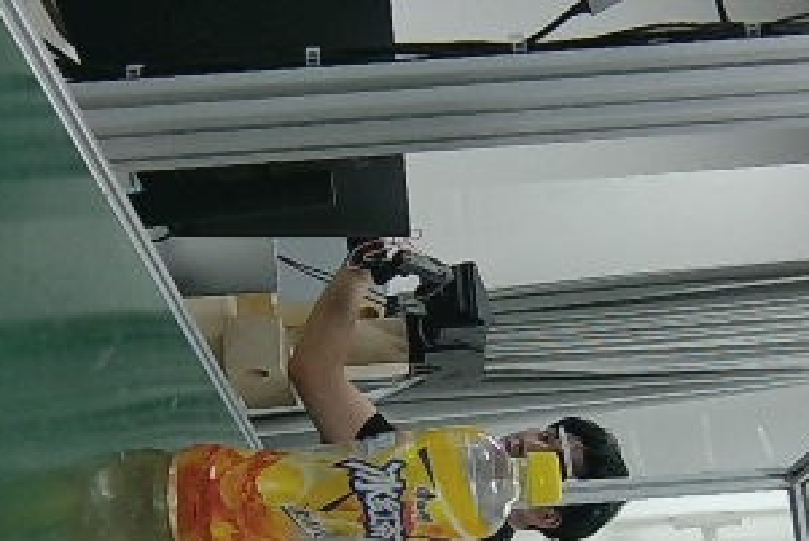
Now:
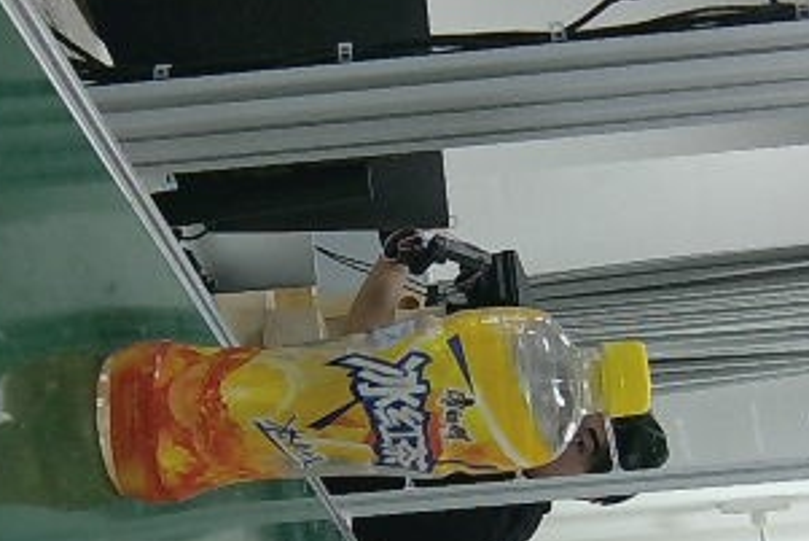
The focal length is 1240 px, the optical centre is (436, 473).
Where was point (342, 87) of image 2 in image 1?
[308, 91]
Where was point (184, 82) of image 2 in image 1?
[154, 82]
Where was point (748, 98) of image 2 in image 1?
[700, 111]
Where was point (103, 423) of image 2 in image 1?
moved
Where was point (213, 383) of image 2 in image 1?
moved
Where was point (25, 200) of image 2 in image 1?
[9, 183]
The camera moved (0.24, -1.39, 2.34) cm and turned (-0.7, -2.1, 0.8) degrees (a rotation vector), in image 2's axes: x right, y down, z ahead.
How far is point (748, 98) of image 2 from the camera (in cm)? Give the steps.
In image 1: (700, 111)
Lens distortion: small
Corrected for the turn = (700, 111) rotated by (0.7, 2.1, -0.8) degrees = (744, 87)
Parallax in y = 87 − 98 = -11 px
Pixels from centre = 87 − 473 = -386 px
Depth = (focal length × move down − pixels from centre × move ahead) / parallax = (1240 × (-1.39) − (-386) × 2.34) / (-11) = (-1723.6 − (-903.24)) / (-11) = -820.36 / (-11) = 74.6 cm
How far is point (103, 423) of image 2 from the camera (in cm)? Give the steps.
In image 1: it moved, so can't triangulate
Depth by eye ≈ 48.4 cm
